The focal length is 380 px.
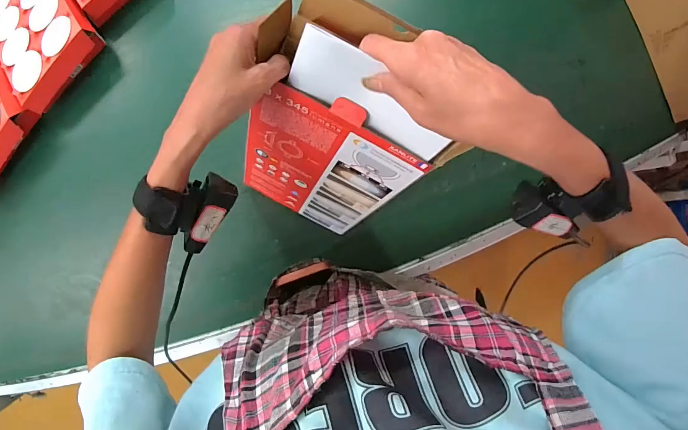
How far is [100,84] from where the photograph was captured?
0.567 meters

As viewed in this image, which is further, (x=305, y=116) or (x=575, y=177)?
(x=305, y=116)

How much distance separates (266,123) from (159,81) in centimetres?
35.2

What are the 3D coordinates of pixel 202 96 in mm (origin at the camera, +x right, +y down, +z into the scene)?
(-109, -87, 264)

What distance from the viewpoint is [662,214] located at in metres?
0.244

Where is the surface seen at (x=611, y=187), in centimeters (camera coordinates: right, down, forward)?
(19.0, -1.6, 22.5)

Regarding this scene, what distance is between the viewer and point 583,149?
0.221 metres

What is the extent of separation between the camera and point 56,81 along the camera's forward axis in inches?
19.76

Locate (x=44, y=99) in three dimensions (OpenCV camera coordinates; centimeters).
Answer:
(-54.6, -18.7, 50.4)

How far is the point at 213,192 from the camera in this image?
1.027 ft

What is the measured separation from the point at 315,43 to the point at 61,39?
0.517 meters

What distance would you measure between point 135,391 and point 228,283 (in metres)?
0.408

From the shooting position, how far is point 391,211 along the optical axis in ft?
2.148

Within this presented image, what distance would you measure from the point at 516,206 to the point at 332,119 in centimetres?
17.4

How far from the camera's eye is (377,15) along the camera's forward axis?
28.8 cm

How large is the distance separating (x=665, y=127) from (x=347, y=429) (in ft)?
3.861

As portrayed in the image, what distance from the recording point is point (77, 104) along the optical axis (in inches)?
21.69

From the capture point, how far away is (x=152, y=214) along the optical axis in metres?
0.263

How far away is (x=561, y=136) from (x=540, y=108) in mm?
24
